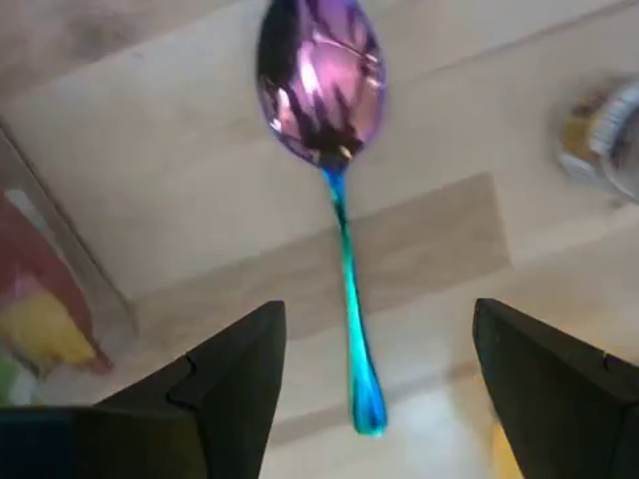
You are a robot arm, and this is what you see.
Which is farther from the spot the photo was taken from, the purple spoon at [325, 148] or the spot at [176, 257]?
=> The spot at [176, 257], it's more distant.
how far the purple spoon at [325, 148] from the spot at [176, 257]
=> They're about 74 millimeters apart.
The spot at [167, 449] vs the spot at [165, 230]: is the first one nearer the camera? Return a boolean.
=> true
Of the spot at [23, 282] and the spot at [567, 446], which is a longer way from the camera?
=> The spot at [23, 282] is further.
